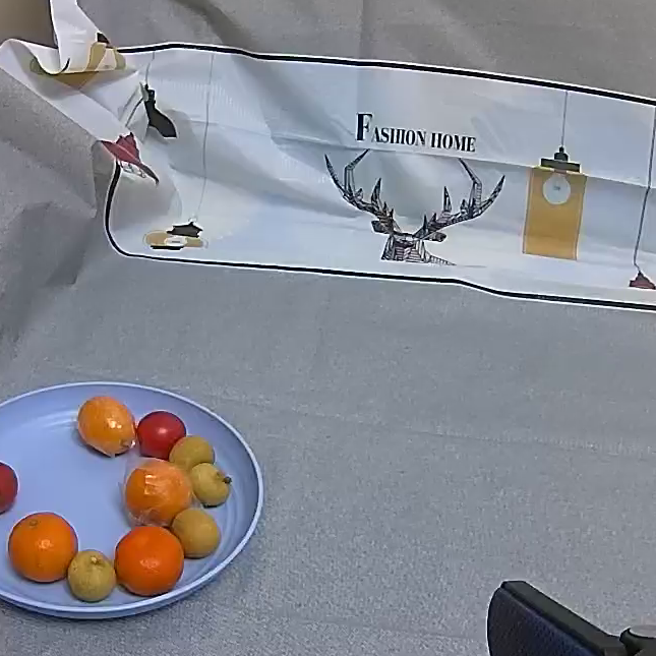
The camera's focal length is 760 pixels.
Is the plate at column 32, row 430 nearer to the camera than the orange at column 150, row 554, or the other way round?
The orange.
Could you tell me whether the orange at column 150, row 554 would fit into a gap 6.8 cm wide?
Yes.
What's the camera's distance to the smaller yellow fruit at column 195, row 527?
41.9 cm.
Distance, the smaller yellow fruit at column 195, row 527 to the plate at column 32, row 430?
14.7 cm.
